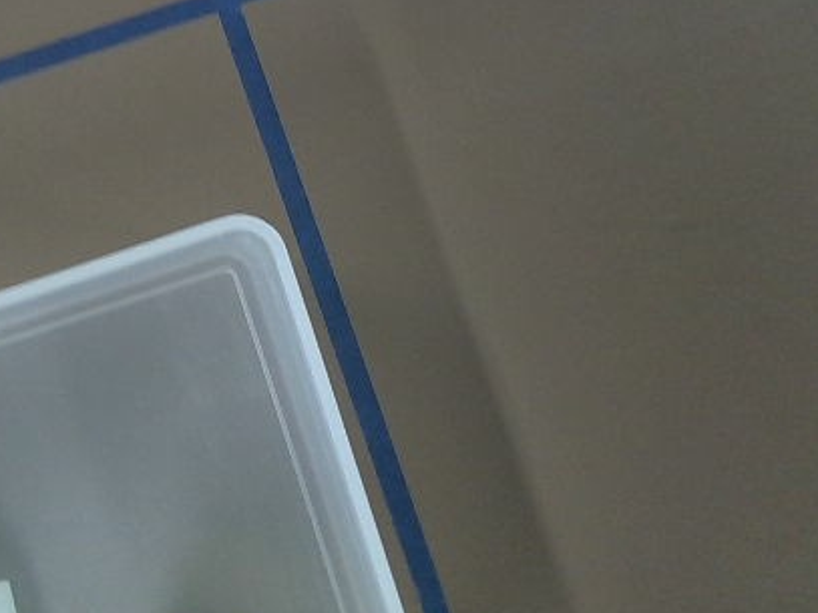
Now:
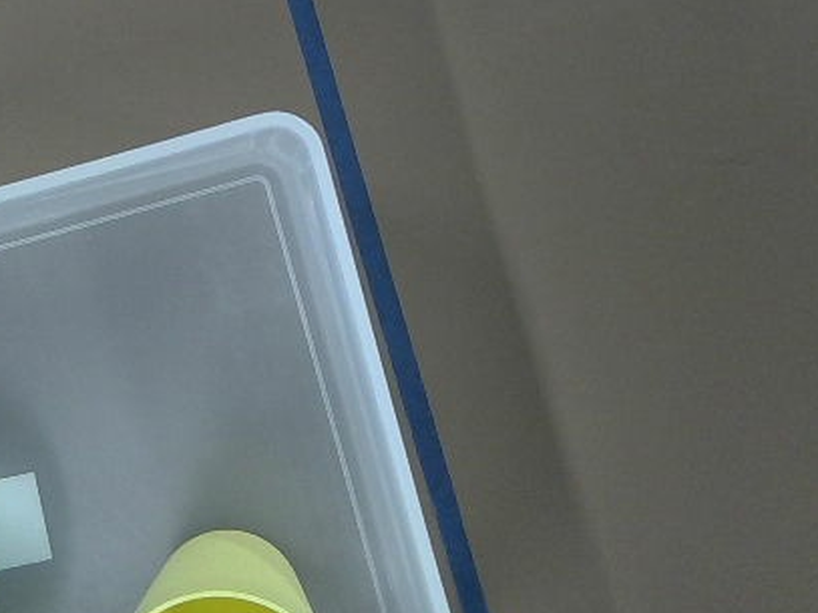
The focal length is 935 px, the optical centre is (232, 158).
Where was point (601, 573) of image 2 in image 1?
out of view
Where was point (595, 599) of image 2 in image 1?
out of view
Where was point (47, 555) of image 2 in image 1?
out of view
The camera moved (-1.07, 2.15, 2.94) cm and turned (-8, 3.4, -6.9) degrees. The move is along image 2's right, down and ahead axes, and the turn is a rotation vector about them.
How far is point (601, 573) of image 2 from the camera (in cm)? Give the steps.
In image 1: out of view, so can't triangulate
Depth: about 36.7 cm
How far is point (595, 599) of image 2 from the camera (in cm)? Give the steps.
In image 1: out of view, so can't triangulate
Depth: about 36.7 cm
